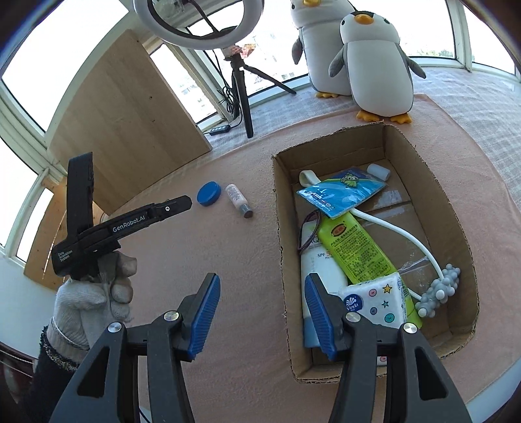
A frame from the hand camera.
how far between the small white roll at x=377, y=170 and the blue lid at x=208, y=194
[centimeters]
~28.3cm
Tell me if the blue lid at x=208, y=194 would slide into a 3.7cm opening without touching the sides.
no
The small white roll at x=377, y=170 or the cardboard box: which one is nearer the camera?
the cardboard box
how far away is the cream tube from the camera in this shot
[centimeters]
~31.6cm
